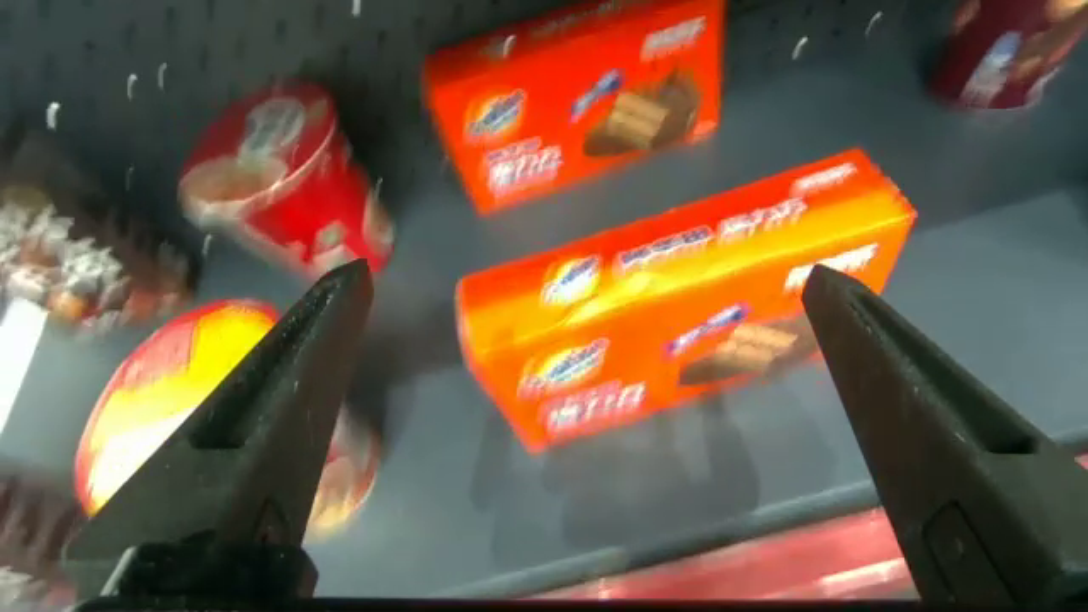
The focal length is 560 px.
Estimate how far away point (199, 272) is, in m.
0.433
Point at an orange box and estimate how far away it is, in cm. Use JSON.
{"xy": [643, 317], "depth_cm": 22.0}
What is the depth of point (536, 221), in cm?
38.4
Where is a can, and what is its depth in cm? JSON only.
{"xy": [277, 187], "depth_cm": 29.5}
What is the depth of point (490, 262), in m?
0.373
